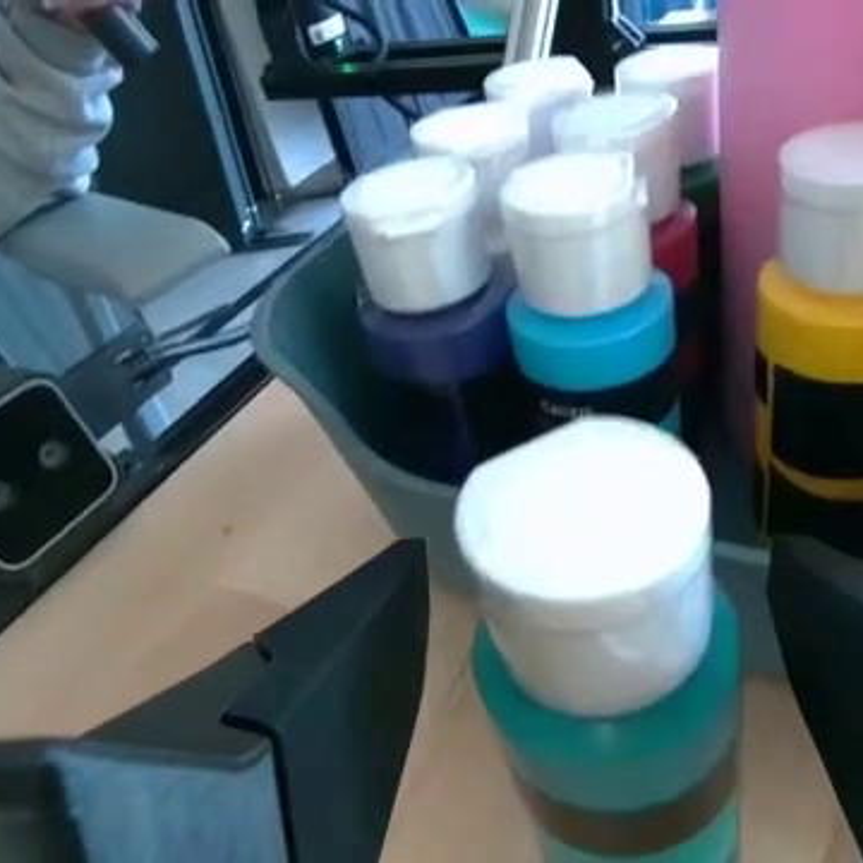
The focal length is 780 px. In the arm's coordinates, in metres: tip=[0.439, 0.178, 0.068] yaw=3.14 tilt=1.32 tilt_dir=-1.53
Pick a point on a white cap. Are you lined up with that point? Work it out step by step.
White cap: pixel (586, 507)
Spot straight below the gripper: (614, 564)
Gap right in the image ≈ -0.002 m
Gap up in the image ≈ -0.012 m, ignoring height (the point only appears above the landing spot because of the viewpoint)
Image right, in the arm's axes = (cos(yaw), sin(yaw)) = (cos(3.14), sin(3.14)) = (-1.000, 0.002)
Image up, in the arm's axes = (-sin(yaw), cos(yaw)) = (-0.002, -1.000)
Move = gap right × image right + gap up × image up = -0.002 × (-1.000, 0.002) + (-0.012) × (-0.002, -1.000) = (0.002, 0.012) m
Goal = tip + move = (0.439, 0.178) + (0.002, 0.012) = (0.441, 0.190) m
Distance to move = √(0.002² + 0.012²) = 0.012 m
Lined up (within 0.02 m)? 0.012 < 0.02, so yes
